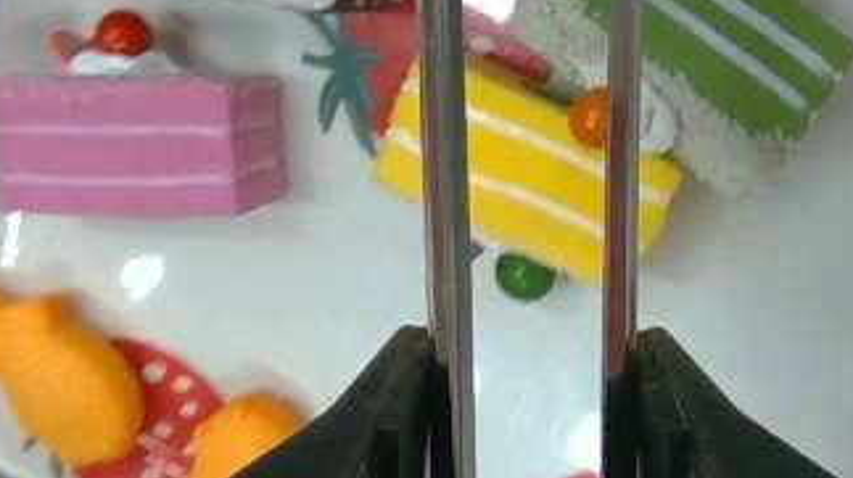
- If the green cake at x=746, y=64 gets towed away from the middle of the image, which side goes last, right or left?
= left
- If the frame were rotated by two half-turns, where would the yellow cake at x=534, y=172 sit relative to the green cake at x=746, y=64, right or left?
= left
